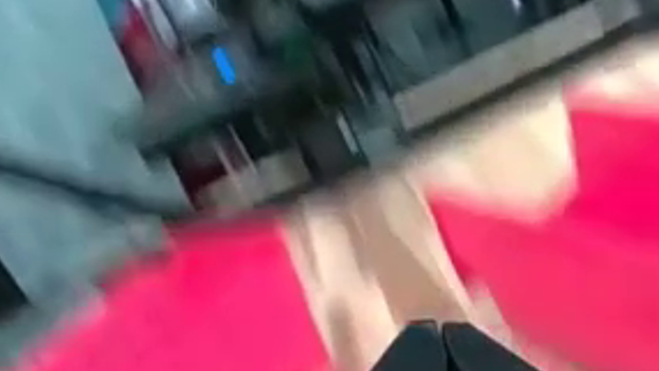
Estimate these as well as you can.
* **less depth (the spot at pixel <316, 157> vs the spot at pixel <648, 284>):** The spot at pixel <648, 284>
